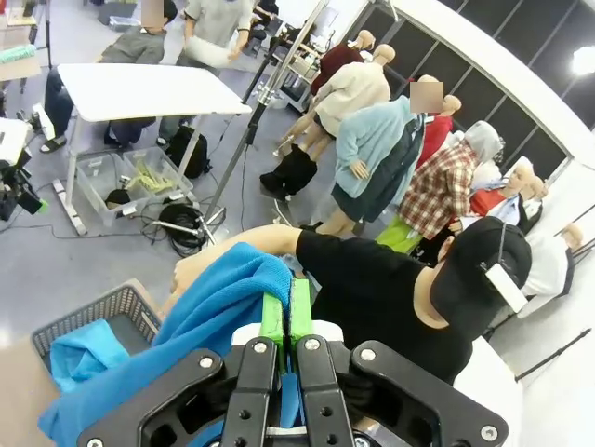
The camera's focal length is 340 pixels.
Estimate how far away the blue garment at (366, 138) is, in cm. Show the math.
Physical size ≈ 31.5 cm
Endpoints: (342, 121), (388, 153)
Apparent size = sqrt((388 - 342)^2 + (153 - 121)^2) = 56 px
Depth = focal length * physical size / apparent size = 340 * 31.5 / 56 = 191.2 cm
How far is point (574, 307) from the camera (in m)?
2.268
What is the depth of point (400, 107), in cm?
176.9
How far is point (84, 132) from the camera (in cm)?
241.0
